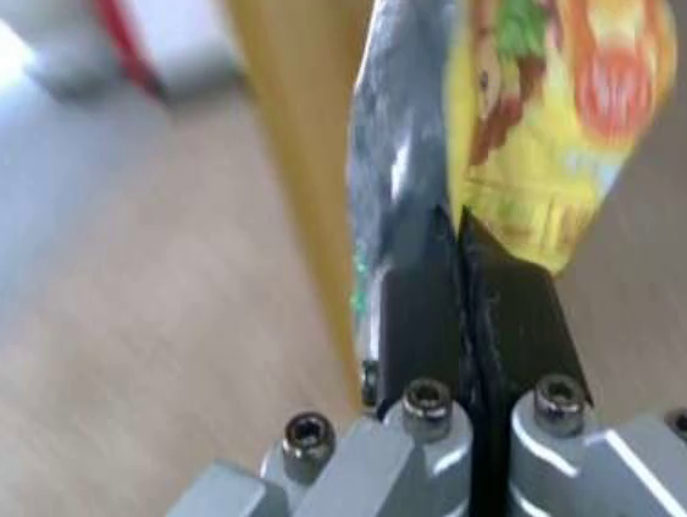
Of pixel [319, 199] and pixel [35, 18], the one sitting further away is pixel [35, 18].
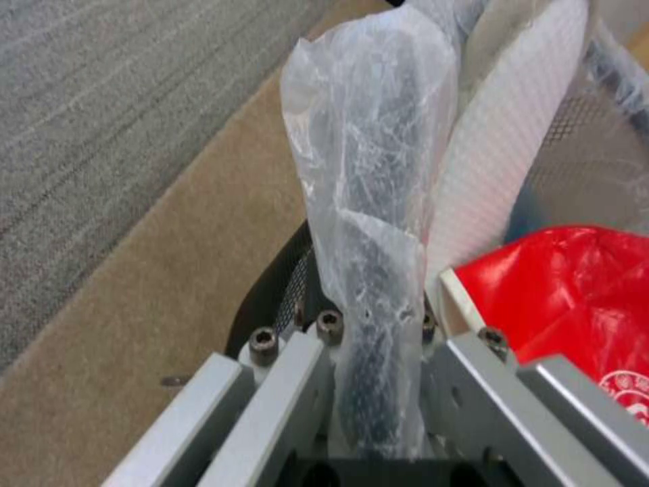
Of the white slipper near [501, 149] and pixel [134, 222], the one sitting further away is pixel [134, 222].
